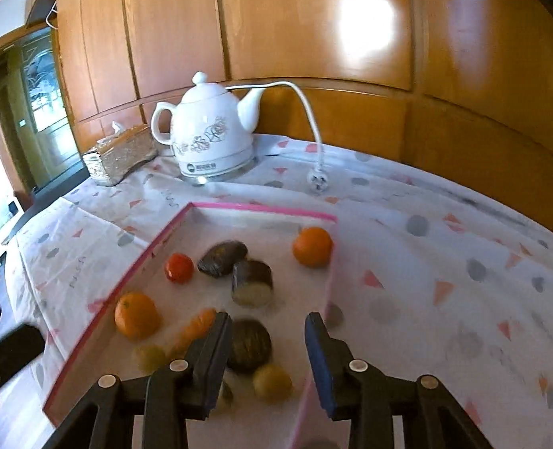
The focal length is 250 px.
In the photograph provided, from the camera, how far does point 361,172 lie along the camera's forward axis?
412 mm

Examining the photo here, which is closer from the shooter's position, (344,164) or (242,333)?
(242,333)

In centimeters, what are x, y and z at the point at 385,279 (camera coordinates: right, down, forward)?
(11.1, 5.4, 22.7)

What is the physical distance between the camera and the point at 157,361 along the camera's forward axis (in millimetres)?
147

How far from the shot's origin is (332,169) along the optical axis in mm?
423

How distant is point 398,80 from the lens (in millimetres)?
325

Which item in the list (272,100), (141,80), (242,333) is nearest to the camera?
(242,333)

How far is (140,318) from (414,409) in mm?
198

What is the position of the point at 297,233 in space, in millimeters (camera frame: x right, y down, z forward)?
(24, 10, 279)

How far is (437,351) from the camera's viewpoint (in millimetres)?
160

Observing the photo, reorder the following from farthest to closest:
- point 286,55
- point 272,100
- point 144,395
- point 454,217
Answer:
point 272,100, point 286,55, point 454,217, point 144,395

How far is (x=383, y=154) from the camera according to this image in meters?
0.42

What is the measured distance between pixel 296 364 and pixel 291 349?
0.01 meters

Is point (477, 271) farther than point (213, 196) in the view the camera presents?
No

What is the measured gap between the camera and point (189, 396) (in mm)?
59

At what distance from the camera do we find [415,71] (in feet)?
0.99

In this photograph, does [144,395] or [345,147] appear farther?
[345,147]

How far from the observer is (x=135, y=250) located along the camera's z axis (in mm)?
282

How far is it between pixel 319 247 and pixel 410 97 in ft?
1.08

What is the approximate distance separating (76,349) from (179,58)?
0.65m

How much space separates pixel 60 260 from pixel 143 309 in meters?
0.26

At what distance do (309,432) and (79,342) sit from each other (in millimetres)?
199

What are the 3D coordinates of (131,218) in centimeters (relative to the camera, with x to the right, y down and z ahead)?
(-23.3, -1.5, 34.9)
